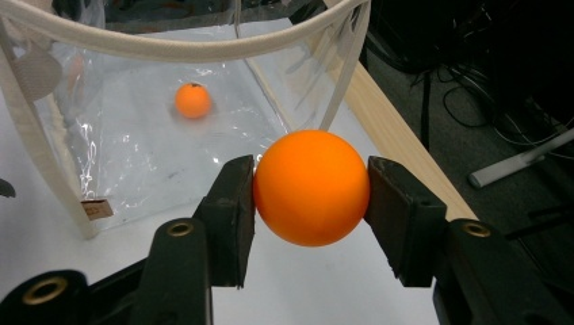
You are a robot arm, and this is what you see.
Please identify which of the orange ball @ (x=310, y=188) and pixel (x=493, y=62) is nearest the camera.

The orange ball @ (x=310, y=188).

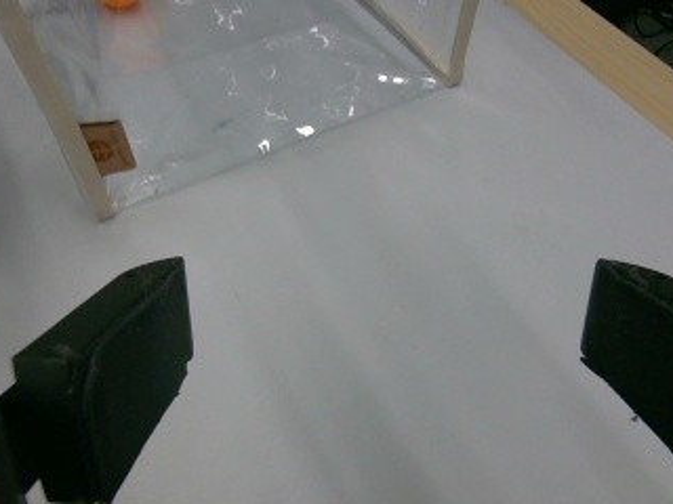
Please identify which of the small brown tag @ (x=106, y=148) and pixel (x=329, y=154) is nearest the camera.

The small brown tag @ (x=106, y=148).

